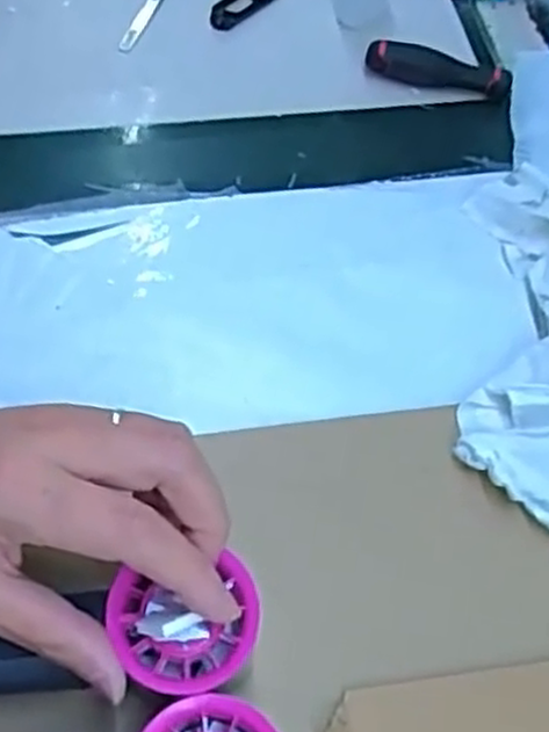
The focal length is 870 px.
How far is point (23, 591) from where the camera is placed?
314 mm

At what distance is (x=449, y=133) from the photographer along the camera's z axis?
54.7 cm

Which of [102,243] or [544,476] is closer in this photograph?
[544,476]

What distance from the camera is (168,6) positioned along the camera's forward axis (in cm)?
56.2

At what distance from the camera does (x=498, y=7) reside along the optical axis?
610 mm

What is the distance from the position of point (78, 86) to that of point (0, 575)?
328 millimetres

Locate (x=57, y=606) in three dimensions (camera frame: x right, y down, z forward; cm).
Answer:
(-7.9, 8.7, 31.8)

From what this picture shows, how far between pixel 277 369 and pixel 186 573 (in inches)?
6.31

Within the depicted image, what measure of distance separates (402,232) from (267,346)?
0.118m

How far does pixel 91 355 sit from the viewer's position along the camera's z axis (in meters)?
0.441

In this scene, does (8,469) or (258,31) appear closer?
(8,469)

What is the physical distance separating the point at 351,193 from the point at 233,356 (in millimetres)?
133

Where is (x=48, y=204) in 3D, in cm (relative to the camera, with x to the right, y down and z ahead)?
(-12.6, -9.0, 47.6)

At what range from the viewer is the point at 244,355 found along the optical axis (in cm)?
44.9

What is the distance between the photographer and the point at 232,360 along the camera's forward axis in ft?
1.467

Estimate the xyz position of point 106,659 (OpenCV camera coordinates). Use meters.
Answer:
(-0.060, 0.104, 0.316)

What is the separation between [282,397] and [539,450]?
0.402 feet

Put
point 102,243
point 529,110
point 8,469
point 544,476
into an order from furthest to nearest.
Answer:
point 529,110 > point 102,243 > point 544,476 > point 8,469

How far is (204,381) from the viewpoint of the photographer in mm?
440

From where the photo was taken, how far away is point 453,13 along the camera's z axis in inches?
23.73

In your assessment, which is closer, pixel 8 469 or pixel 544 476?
pixel 8 469

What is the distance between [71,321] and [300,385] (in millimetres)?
122

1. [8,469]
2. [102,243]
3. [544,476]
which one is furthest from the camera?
[102,243]
